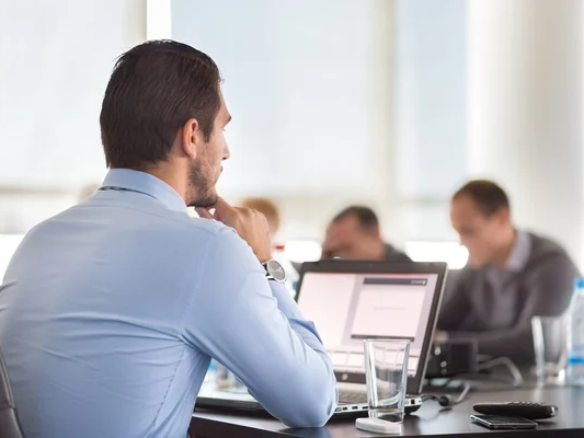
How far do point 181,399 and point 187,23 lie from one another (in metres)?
6.11

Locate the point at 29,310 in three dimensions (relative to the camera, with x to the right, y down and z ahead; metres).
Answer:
(-0.39, 0.14, 2.58)

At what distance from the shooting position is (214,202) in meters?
2.97

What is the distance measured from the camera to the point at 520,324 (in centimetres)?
687

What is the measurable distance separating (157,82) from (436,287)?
943 millimetres

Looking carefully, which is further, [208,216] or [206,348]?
[208,216]

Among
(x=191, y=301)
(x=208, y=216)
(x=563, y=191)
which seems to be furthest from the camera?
(x=563, y=191)

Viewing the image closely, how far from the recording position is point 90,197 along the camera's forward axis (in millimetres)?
2788

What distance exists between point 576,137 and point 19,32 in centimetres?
332

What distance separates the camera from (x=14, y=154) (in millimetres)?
7762

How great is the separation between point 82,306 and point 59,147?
5499mm

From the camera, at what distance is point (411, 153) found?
1139 cm

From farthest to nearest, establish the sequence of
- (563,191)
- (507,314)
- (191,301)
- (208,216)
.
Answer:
(563,191) → (507,314) → (208,216) → (191,301)

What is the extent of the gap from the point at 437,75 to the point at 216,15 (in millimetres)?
2127

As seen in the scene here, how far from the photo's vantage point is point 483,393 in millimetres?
3735

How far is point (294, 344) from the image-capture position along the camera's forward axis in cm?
262

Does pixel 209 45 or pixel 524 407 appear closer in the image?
pixel 524 407

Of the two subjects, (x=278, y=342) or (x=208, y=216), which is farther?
(x=208, y=216)

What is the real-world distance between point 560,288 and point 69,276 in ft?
16.0

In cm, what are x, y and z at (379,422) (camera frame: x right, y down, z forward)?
(14, 32, 277)

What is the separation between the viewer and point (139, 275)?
2.52 m

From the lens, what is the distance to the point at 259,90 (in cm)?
1033

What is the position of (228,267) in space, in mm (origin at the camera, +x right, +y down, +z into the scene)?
(-92, 71, 2528)
